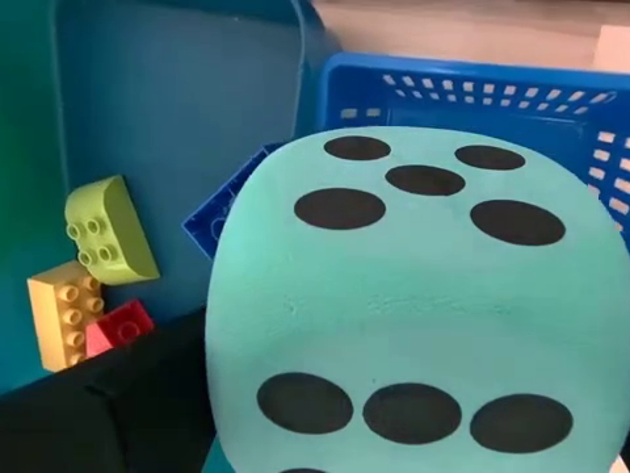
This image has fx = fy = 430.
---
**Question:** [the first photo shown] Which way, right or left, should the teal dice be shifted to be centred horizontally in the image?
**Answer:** Left

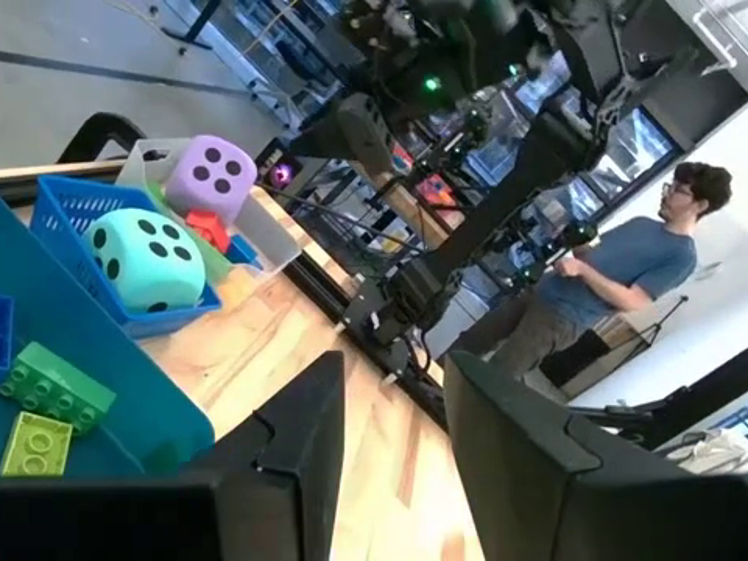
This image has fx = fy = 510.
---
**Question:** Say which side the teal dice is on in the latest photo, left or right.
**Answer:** Left

